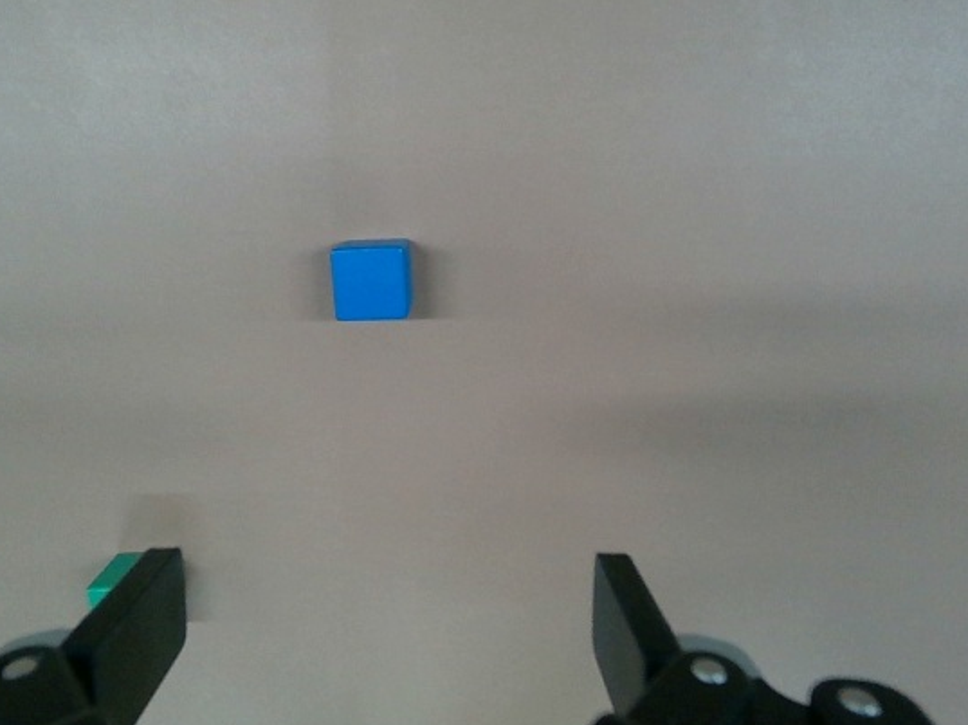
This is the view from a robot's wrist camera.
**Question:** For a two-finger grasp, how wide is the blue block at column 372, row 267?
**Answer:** 0.053 meters

